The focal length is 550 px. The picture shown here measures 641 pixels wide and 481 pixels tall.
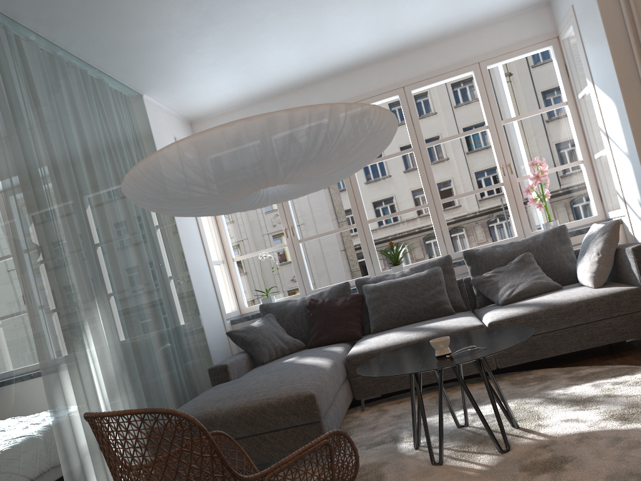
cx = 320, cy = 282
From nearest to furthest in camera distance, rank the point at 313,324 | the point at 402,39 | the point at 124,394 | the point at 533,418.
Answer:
the point at 533,418, the point at 124,394, the point at 313,324, the point at 402,39

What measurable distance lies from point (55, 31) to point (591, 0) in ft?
11.9

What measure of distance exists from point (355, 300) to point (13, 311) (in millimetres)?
2578

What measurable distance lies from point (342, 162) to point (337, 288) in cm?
208

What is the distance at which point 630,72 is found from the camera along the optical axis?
388 cm

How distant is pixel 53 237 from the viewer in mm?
2944

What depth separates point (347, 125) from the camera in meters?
2.41

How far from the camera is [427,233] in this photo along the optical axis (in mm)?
58683

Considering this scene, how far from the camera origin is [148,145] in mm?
4386

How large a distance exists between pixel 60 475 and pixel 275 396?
3.48 feet

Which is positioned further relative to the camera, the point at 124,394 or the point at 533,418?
the point at 124,394

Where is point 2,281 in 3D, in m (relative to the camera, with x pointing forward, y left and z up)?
(2.51, 1.44, 0.00)

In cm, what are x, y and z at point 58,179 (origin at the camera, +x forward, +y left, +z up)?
(312, 148, 58)

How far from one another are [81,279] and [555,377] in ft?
9.29

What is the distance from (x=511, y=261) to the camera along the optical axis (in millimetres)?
4311

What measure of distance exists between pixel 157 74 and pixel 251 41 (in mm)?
780

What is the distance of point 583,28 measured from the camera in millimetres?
4262

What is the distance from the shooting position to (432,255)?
58628 millimetres

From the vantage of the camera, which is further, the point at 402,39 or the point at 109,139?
the point at 402,39

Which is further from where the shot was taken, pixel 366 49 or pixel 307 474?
pixel 366 49

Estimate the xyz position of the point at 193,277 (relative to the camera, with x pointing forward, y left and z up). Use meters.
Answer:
(4.59, 1.05, 0.04)

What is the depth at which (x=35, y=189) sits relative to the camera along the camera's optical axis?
2.90 m

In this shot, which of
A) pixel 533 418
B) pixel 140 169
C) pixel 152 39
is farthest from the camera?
pixel 152 39
